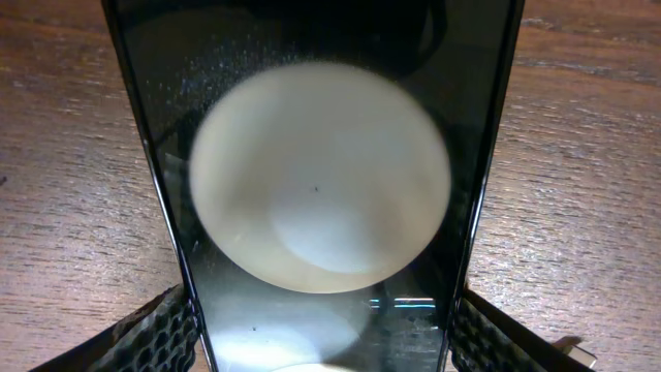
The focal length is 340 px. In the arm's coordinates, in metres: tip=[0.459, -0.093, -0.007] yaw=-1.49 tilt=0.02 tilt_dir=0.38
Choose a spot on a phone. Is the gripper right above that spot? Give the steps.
Phone: pixel (196, 44)
Spot straight below the gripper: (327, 305)
Gap right in the image ≈ -0.025 m
Gap up in the image ≈ 0.068 m
Image right, in the arm's axes = (cos(yaw), sin(yaw)) = (cos(-1.49), sin(-1.49)) = (0.081, -0.997)
Image up, in the arm's axes = (-sin(yaw), cos(yaw)) = (0.997, 0.081)
Move = gap right × image right + gap up × image up = -0.025 × (0.081, -0.997) + 0.068 × (0.997, 0.081) = (0.066, 0.030) m
New position = tip + move = (0.459, -0.093) + (0.066, 0.030) = (0.525, -0.063) m
Distance to move = √(0.066² + 0.030²) = 0.072 m
Lined up (within 0.02 m)? 0.072 ≥ 0.02, so no
